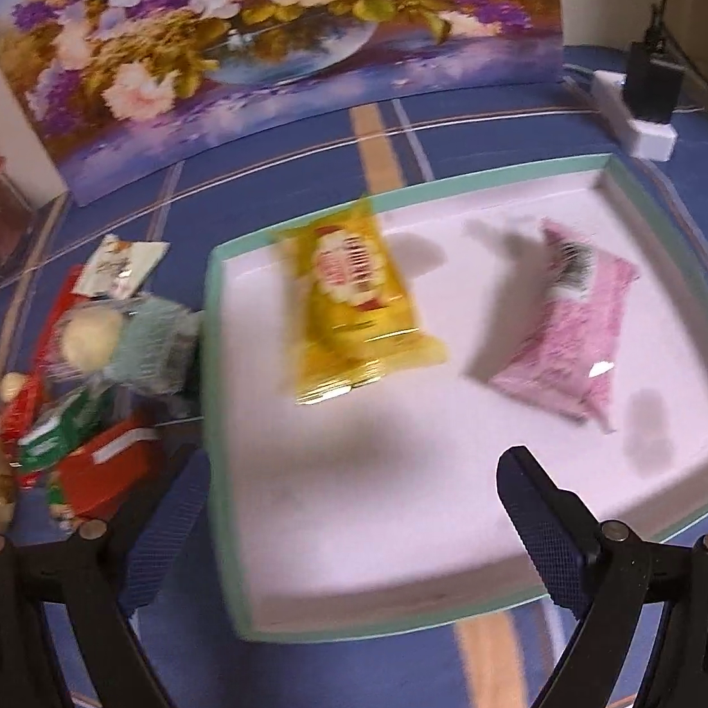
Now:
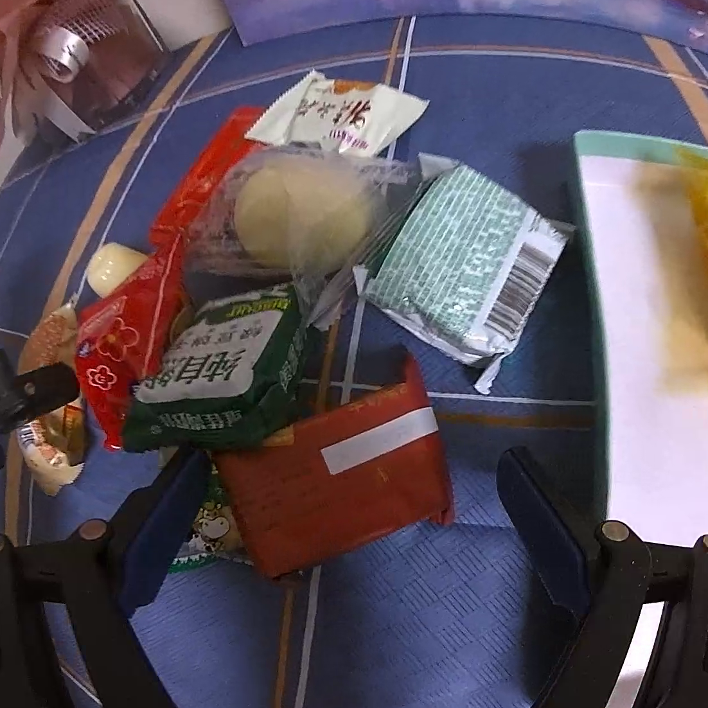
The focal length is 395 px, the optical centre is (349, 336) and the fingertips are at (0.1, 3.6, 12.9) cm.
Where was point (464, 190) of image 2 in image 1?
[149, 311]
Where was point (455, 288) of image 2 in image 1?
[140, 366]
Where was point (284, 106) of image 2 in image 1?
[91, 267]
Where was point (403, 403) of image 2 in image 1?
[123, 428]
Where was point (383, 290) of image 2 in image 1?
[114, 374]
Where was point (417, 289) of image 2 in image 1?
[126, 370]
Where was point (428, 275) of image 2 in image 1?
[130, 362]
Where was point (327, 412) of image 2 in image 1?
[91, 441]
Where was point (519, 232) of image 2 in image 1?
[172, 327]
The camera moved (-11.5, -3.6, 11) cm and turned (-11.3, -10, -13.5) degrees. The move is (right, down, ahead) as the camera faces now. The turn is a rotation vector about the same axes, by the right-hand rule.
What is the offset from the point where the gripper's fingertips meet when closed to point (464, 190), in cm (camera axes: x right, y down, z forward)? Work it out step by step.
Match in image 1: (149, 311)
Lens distortion: too large to triangulate
Estimated depth ≈ 12.5 cm
Right of the camera ≈ 3.9 cm
Down from the camera ≈ -5.0 cm
From the fingertips = (right, down, depth) − fingertips = (3.9, -5.0, 12.5) − (0.1, 3.6, 12.9) = (3.8, -8.6, -0.4) cm
Would the fingertips close on that exact spot? no
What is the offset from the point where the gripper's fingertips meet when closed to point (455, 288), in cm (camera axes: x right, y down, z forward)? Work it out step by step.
Match in image 1: (140, 366)
Lens distortion: too large to triangulate
Estimated depth ≈ 12.0 cm
Right of the camera = (x − centre x) × depth / focal length = (455 − 349) × 12.0 / 395 = 3.2 cm
Down from the camera = (y − centre y) × depth / focal length = (288 − 336) × 12.0 / 395 = -1.5 cm
From the fingertips = (right, down, depth) − fingertips = (3.2, -1.5, 12.0) − (0.1, 3.6, 12.9) = (3.1, -5.1, -0.9) cm
Would the fingertips close on that exact spot? no
